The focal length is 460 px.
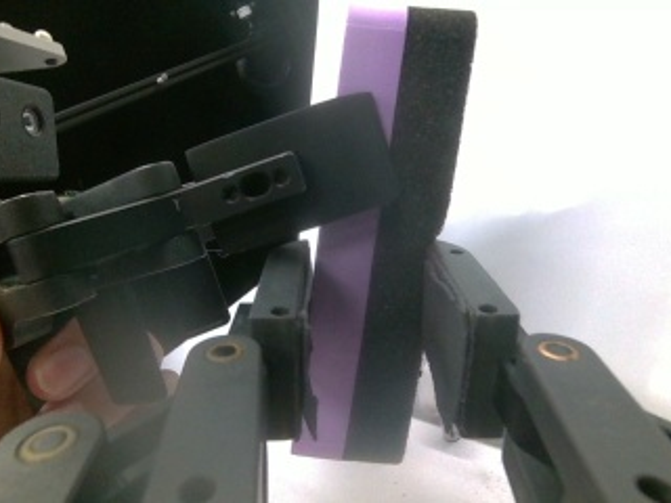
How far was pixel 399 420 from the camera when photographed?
102 millimetres

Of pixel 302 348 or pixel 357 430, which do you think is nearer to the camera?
pixel 302 348

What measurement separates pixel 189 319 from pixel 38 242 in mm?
69

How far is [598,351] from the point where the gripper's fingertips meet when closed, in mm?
92

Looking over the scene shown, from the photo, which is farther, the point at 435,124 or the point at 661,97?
the point at 661,97

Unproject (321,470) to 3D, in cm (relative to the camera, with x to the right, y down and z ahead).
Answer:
(-0.7, 10.6, 22.0)

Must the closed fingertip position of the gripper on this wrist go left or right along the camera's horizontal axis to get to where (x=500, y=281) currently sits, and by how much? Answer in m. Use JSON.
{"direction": "right", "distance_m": 0.058}

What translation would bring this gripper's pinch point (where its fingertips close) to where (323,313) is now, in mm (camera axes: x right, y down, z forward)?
(-9, 7, -16)

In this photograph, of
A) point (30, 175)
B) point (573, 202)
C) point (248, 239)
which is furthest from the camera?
point (573, 202)

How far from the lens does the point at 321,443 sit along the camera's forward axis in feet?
0.33

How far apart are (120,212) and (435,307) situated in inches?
2.39

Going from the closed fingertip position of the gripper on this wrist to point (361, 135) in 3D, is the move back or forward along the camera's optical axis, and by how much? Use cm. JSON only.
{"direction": "back", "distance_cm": 2.0}

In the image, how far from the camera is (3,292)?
80mm

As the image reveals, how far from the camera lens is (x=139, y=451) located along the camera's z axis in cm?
6.1

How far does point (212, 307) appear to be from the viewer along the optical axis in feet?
0.47

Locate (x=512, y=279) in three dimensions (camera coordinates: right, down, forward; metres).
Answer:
(0.068, 0.011, 0.177)

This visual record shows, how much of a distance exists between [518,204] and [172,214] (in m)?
0.14

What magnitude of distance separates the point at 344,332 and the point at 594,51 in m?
0.14

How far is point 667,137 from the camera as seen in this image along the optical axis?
0.468 feet

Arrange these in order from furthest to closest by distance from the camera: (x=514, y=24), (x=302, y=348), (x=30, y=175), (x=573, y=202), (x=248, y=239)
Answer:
(x=514, y=24), (x=573, y=202), (x=30, y=175), (x=248, y=239), (x=302, y=348)

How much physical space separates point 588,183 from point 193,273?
136 millimetres

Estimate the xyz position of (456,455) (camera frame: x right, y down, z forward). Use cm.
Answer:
(5.1, 8.6, 19.3)

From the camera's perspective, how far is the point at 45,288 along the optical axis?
7.7 cm

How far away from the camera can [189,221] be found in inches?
3.47

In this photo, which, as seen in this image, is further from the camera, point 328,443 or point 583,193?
point 583,193

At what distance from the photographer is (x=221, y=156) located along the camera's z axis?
0.09 metres
